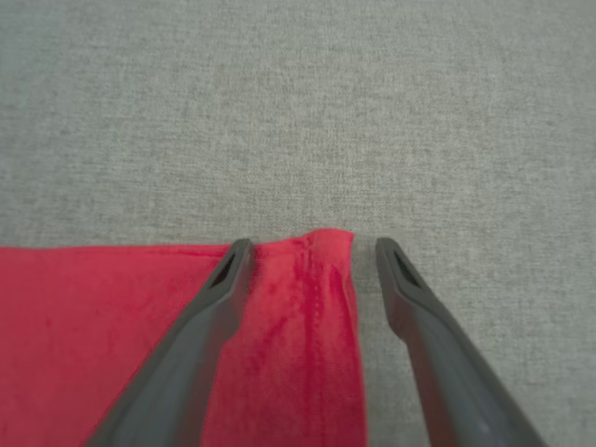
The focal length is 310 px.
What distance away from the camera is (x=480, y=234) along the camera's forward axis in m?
0.111

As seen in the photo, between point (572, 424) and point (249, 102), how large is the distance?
0.529 ft

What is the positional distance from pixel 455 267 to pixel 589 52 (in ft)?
0.460

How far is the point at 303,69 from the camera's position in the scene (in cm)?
12.3

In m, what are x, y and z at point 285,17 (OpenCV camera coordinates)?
(-0.005, -0.089, 0.131)

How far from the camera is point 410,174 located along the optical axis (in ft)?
0.377

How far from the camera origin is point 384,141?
0.118m

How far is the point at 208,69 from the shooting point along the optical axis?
12.0cm

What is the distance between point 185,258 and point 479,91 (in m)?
0.137

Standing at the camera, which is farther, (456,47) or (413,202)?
(456,47)

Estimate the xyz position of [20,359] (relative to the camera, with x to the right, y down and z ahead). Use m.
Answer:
(-0.084, 0.041, 0.090)

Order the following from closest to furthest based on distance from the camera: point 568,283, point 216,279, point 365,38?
point 216,279, point 568,283, point 365,38

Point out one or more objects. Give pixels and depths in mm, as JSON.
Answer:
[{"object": "red hem", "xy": [309, 291], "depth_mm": 103}]

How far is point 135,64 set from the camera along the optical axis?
11.8cm

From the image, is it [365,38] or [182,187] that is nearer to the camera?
[182,187]

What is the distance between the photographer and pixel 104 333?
9.5 cm

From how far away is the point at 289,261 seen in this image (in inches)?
4.15
